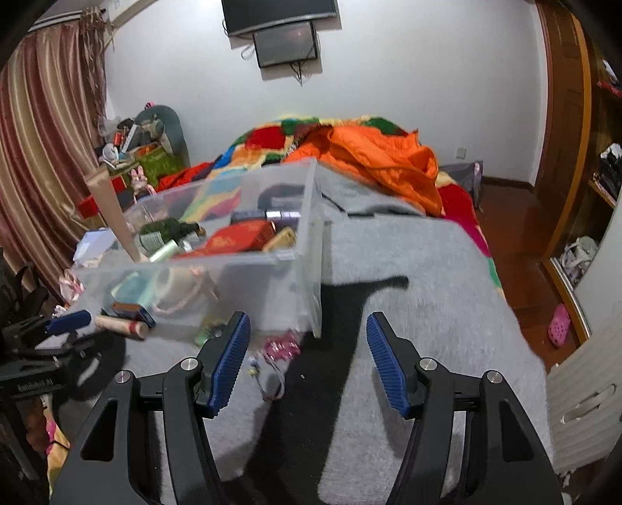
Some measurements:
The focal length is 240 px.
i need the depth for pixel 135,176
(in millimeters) 990 mm
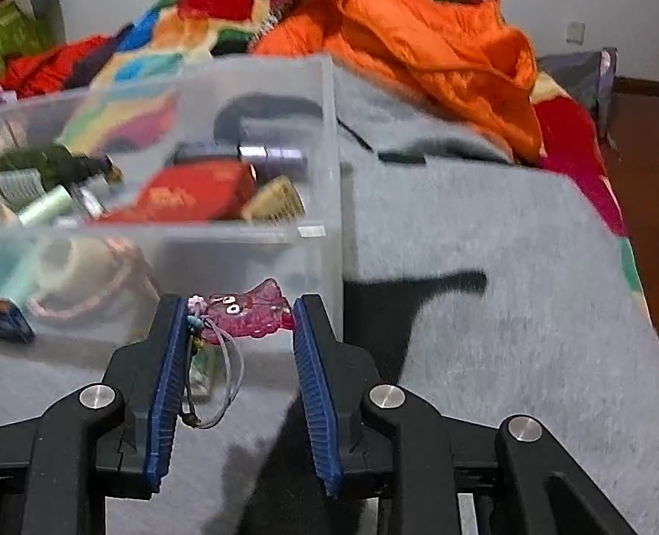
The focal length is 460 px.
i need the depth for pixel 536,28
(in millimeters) 1571 mm
